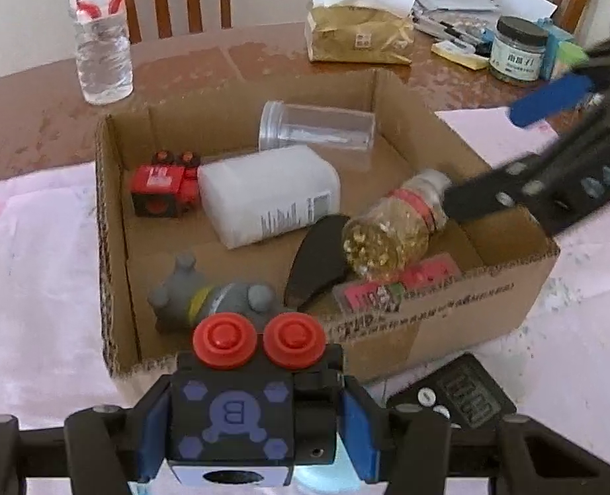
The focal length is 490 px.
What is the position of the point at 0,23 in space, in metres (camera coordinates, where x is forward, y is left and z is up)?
(1.018, 0.781, 0.607)

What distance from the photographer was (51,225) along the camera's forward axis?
1.189 feet

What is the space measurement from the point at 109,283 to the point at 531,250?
9.68 inches

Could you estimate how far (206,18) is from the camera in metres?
1.20

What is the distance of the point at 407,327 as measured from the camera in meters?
0.25

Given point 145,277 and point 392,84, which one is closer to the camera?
point 145,277

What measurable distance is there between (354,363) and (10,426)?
0.19 m

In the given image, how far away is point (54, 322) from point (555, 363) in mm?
341

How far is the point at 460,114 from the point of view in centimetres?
51.4

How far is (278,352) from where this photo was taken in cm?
13.8

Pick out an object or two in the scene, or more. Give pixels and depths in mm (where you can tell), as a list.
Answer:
- water bottle (98, 10)
- cardboard box (456, 313): 257 mm
- gold packet (356, 33): 564 mm
- capsule bottle (389, 232): 281 mm
- black timer (453, 397): 271 mm

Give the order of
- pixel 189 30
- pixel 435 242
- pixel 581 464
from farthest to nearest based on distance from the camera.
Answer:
pixel 189 30 > pixel 435 242 > pixel 581 464

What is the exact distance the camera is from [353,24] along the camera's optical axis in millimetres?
564

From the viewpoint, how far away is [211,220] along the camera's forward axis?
0.34 metres

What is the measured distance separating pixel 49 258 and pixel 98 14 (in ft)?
0.89

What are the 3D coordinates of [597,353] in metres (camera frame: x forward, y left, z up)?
(0.304, -0.212, -0.072)

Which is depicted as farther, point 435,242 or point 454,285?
point 435,242

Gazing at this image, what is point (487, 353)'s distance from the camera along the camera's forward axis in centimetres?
30.2
